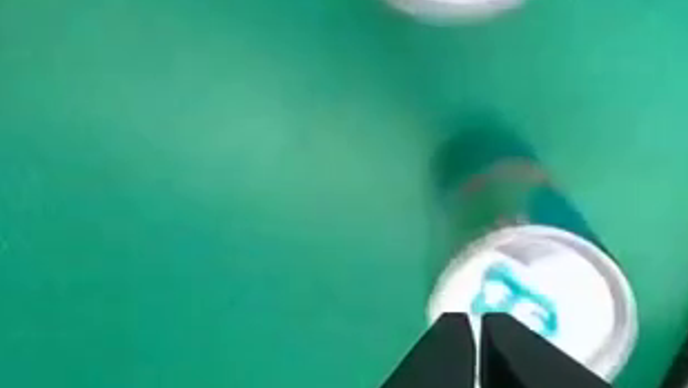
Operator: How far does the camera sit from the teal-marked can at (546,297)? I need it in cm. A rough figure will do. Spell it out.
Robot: Eighteen centimetres.
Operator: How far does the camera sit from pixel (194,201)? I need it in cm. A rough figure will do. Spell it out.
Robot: Thirty-two centimetres.
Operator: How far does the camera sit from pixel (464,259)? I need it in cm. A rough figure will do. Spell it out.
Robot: Eighteen centimetres.
